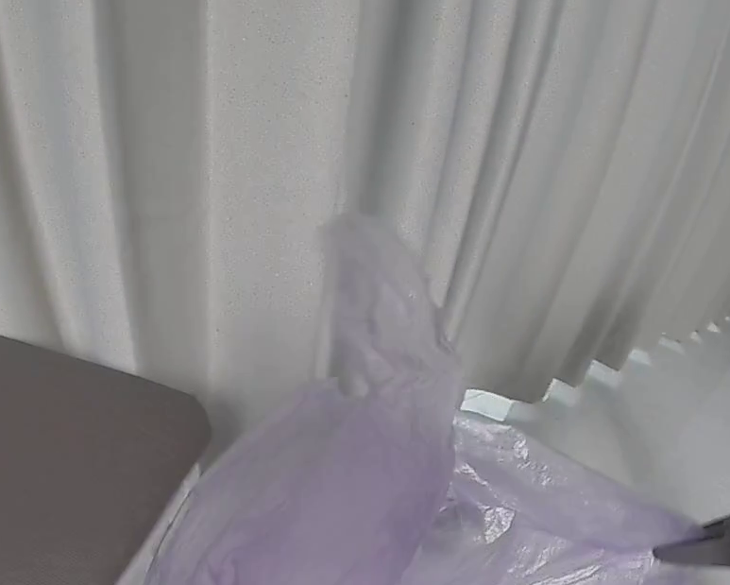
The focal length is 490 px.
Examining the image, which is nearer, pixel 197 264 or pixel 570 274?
pixel 197 264

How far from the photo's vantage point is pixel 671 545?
24.1 centimetres

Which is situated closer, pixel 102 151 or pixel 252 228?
pixel 102 151

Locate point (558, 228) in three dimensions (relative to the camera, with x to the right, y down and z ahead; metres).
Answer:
(0.342, -0.120, 0.875)

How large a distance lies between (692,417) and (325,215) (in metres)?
1.296

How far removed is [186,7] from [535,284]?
757 mm

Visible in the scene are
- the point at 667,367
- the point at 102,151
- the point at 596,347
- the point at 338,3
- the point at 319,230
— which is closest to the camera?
the point at 102,151

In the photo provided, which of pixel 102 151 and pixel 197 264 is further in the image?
pixel 197 264

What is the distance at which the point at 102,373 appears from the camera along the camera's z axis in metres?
0.370

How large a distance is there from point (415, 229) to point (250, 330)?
0.728ft

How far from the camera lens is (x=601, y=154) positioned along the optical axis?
812 mm

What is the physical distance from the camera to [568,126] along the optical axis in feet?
2.318

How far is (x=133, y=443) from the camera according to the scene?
311 mm

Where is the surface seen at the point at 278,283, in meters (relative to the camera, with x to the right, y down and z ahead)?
(-0.093, -0.011, 0.532)

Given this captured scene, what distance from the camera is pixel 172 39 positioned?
37.2 centimetres

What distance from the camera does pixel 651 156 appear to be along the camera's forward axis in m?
0.846

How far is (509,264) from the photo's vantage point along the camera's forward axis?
2.644ft

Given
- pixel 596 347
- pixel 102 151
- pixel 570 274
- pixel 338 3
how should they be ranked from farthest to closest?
1. pixel 596 347
2. pixel 570 274
3. pixel 338 3
4. pixel 102 151

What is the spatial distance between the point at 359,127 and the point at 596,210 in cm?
52.8

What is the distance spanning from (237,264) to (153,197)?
5.73 inches

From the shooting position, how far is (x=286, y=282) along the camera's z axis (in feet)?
1.742

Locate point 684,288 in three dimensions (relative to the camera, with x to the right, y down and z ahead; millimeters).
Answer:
(938, -49, 1367)

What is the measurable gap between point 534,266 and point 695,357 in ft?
3.533
